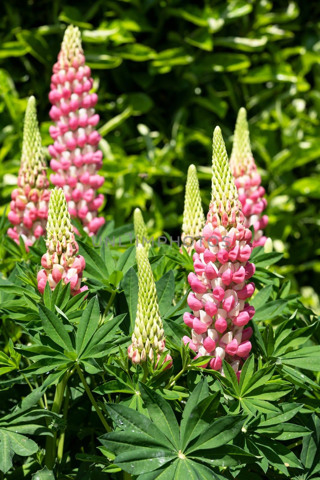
Query: How far is the green stem at [55, 410] beyond the palmate green leaf at [135, 424] as seen from the camera, in centimeters?
Result: Relative to the palmate green leaf at [135, 424], the green stem at [55, 410] is further back by 10.6 cm.
Query: At what distance from the camera does the tall flower cone at [221, 274] appear, in centimeters?
Result: The tall flower cone at [221, 274] appears at a camera distance of 76.4 cm.
Query: Estimate depth: point [225, 310]. [centimeters]
Result: The distance from the camera to point [225, 310] comes out to 77.0 cm.
Query: Work out how far the green flower bud tip at [146, 314] is from the camera's viewpoint. [centimeters]
Result: The distance from the camera to the green flower bud tip at [146, 314] comes out to 74.1 cm.
Query: Depth estimate for point [242, 353], please. [centimeters]
Result: Relative to the camera, point [242, 353] sits at a depth of 77.5 cm.
